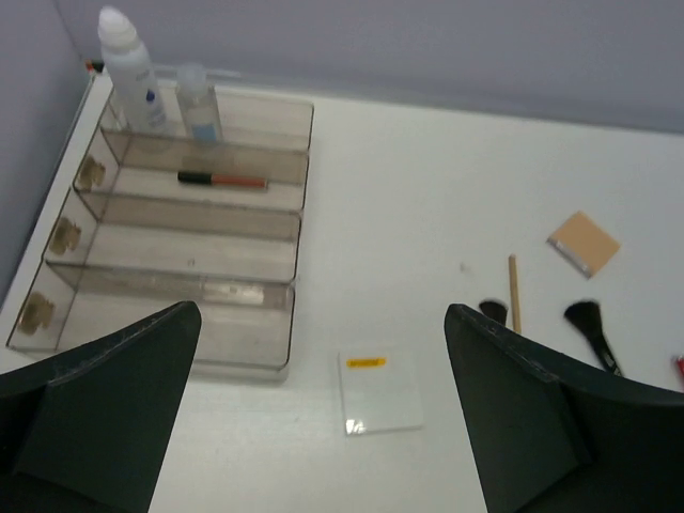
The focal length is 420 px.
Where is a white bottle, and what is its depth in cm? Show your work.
Position in the image: (124, 52)
Edge pixels: (111, 78), (151, 65)
Size in the image = √((151 − 111)² + (78 − 65)²) = 42 px
Actual size ≈ 4.1 cm
Depth = focal length × actual size / size in the image = 420 × 4.1 / 42 = 41.0 cm
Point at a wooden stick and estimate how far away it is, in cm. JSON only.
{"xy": [511, 259], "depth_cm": 49.4}
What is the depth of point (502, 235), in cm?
51.0
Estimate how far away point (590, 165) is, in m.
0.585
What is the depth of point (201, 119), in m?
0.449
